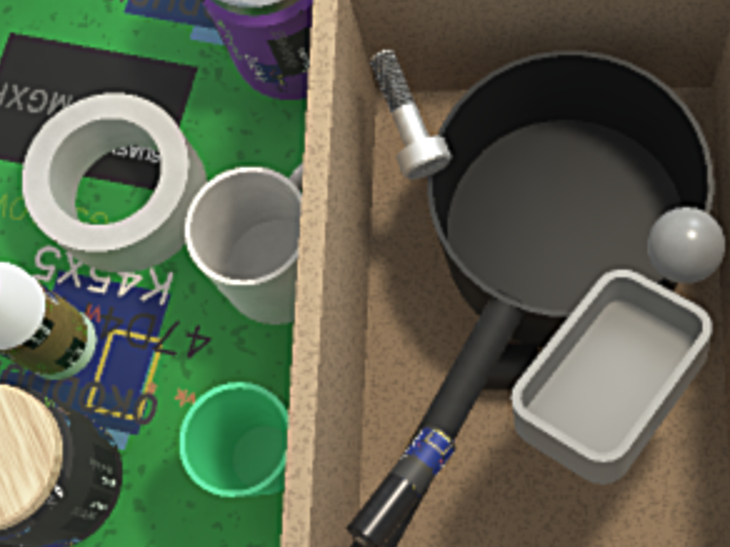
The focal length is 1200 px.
Of the mug near column 251, row 241 and the battery near column 401, row 488, the one sitting further away is the mug.
Of point column 461, row 48 and point column 331, row 438, the one sitting further away is point column 461, row 48.
In camera coordinates, the bottle near column 16, row 315 has a depth of 0.714 m.
